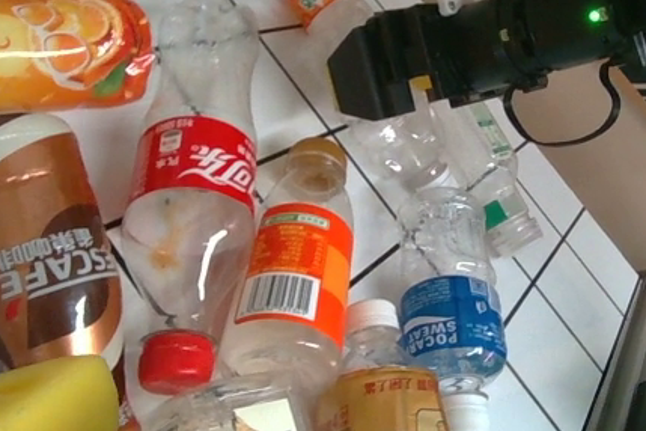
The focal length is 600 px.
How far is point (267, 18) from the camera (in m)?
0.490
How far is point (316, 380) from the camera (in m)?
0.283
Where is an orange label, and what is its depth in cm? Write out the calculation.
Location: (297, 282)
Opposite edges: (252, 258), (348, 281)
Size in pixels = √((348 − 252)² + (281 − 258)²) = 99 px
Physical size ≈ 5.0 cm
Depth = focal length × physical size / size in pixels = 600 × 5.0 / 99 = 30.3 cm
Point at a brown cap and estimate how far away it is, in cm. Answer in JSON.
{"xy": [309, 146], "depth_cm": 37.7}
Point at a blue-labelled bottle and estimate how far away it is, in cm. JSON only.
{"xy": [450, 317], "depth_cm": 34.9}
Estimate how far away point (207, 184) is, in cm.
28.0
